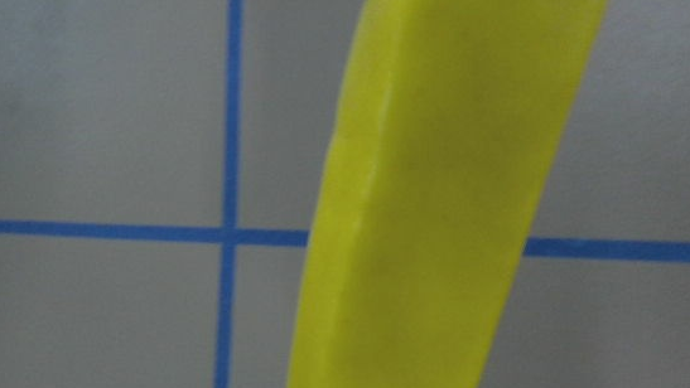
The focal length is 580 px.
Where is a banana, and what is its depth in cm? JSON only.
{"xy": [469, 53], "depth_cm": 10.4}
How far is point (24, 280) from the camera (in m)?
0.445
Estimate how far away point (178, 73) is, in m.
0.402
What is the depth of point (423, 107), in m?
0.106
